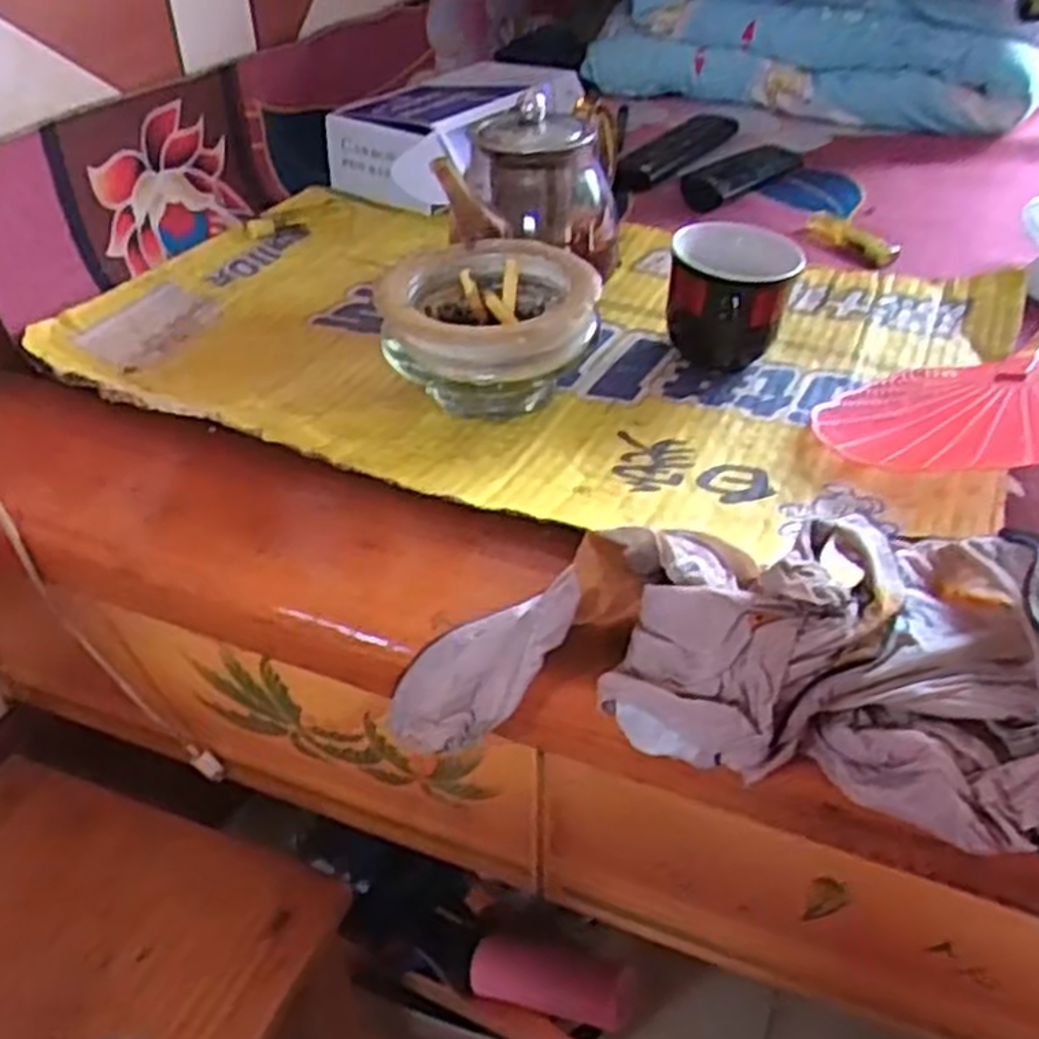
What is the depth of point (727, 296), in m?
0.494
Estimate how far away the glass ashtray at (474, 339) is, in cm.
49.9
